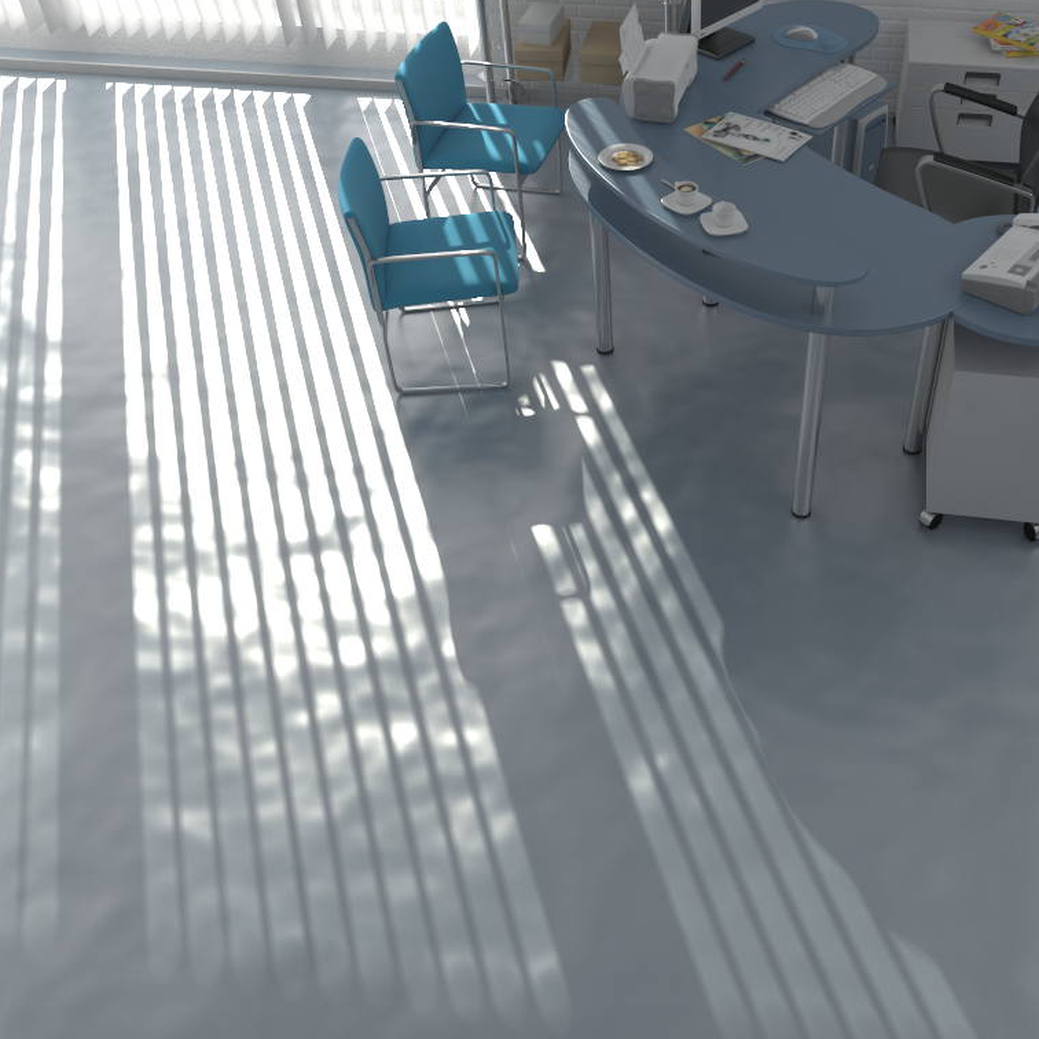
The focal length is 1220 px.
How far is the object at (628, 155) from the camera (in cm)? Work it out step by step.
Opposite edges: (597, 157), (653, 157)
True span ~ 16.2 cm
Apparent span = 653 - 597 = 56 px
Depth = focal length * true span / apparent span = 1220 * 16.2 / 56 = 352.9 cm
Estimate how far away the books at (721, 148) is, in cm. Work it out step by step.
Opposite edges: (701, 121), (759, 159)
True span ~ 22.2 cm
Apparent span = sqrt((759 - 701)**2 + (159 - 121)**2) = 69 px
Depth = focal length * true span / apparent span = 1220 * 22.2 / 69 = 392.5 cm
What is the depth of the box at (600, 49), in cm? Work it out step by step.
Opposite edges: (598, 20), (601, 84)
True span ~ 28.3 cm
Apparent span = sqrt((601 - 598)**2 + (84 - 20)**2) = 64 px
Depth = focal length * true span / apparent span = 1220 * 28.3 / 64 = 539.5 cm
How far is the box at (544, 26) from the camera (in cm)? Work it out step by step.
Opposite edges: (518, 23), (564, 23)
True span ~ 19.7 cm
Apparent span = 564 - 518 = 46 px
Depth = focal length * true span / apparent span = 1220 * 19.7 / 46 = 522.5 cm
